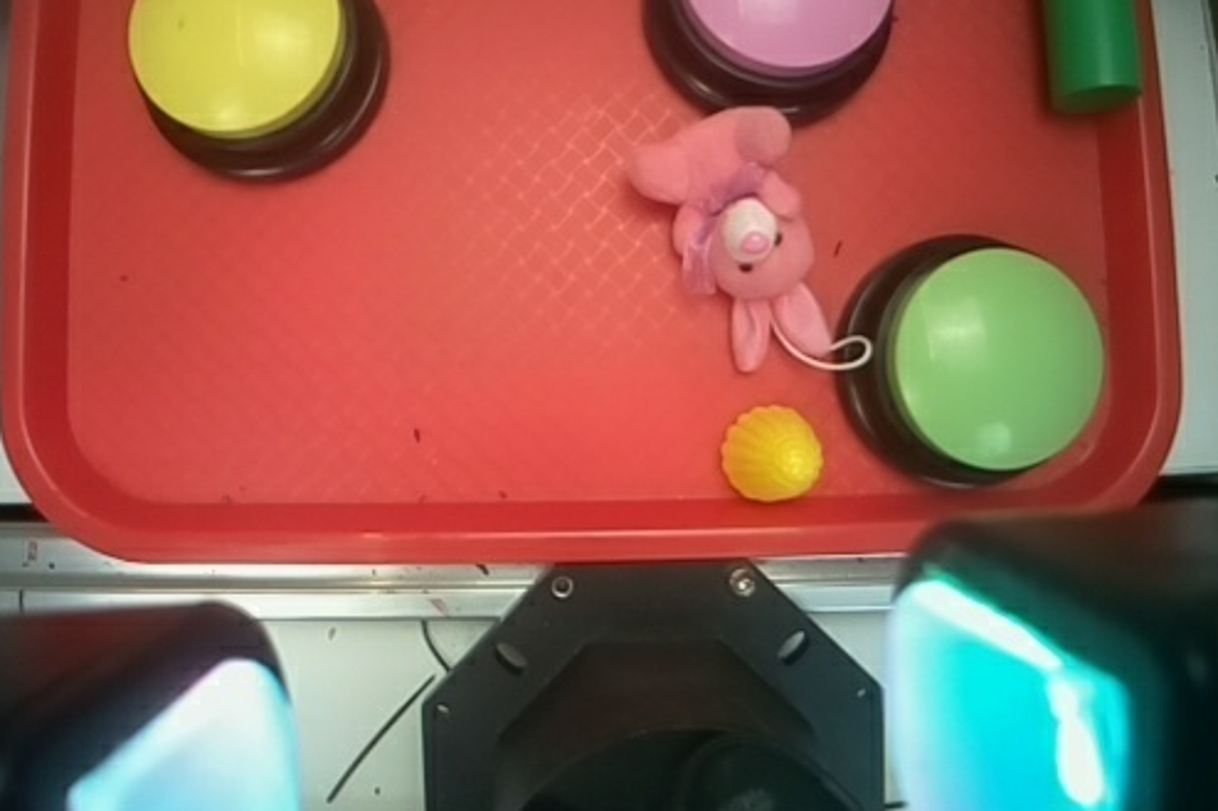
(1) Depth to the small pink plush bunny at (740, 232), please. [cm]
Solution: 28.3 centimeters
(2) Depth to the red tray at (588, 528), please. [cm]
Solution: 29.6 centimeters
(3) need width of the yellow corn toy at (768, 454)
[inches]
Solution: 1.4 inches
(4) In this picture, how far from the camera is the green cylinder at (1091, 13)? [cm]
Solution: 29.8 centimeters
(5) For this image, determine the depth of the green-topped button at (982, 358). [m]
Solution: 0.278 meters
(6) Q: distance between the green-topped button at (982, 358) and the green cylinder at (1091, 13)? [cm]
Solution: 14.5 centimeters
